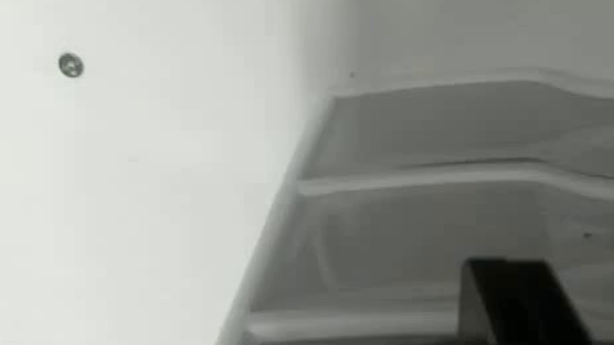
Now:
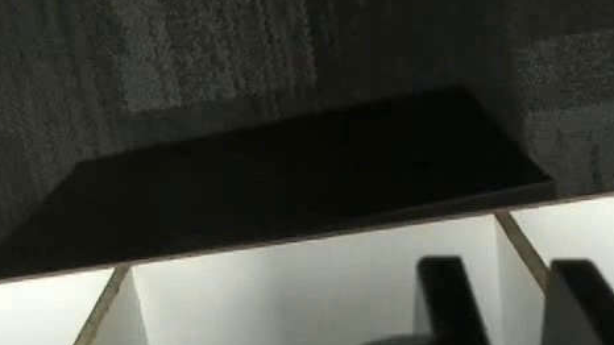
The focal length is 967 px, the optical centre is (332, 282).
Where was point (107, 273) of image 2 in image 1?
out of view
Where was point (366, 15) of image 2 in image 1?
out of view
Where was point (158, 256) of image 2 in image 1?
out of view
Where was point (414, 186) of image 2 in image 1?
out of view
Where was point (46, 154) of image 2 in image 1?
out of view
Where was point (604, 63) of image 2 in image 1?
out of view
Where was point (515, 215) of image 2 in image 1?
out of view
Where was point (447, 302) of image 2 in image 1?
on the gripper
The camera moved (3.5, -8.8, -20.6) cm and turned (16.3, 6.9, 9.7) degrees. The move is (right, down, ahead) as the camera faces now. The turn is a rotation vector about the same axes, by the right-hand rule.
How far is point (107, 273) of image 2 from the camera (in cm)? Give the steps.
Match in image 1: out of view, so can't triangulate
Estimated depth ≈ 75.6 cm
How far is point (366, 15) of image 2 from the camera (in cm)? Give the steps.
Match in image 1: out of view, so can't triangulate
Estimated depth ≈ 117.4 cm
